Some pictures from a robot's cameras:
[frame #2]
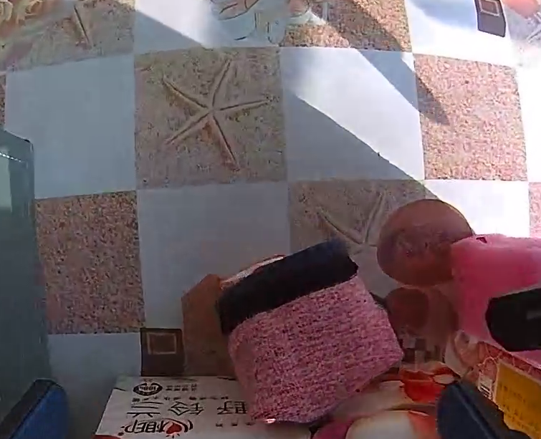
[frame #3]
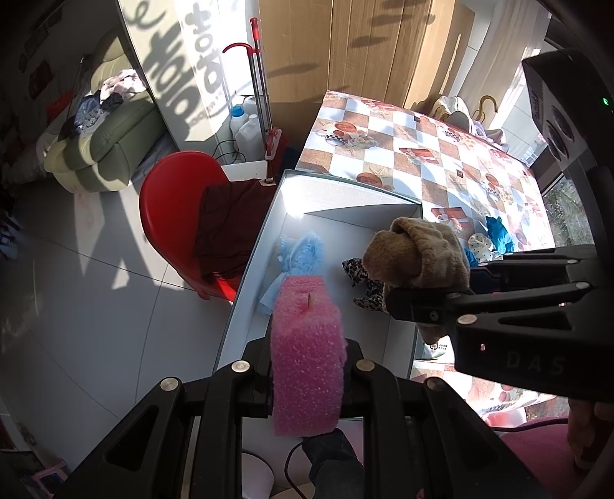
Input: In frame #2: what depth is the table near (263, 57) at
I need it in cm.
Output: About 19.4cm
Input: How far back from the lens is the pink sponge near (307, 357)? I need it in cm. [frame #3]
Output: About 6.1cm
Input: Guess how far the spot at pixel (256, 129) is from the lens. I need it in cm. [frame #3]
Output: About 97.6cm
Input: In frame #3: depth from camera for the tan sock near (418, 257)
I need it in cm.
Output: About 10.3cm
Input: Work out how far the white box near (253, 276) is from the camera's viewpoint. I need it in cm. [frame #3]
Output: About 29.3cm
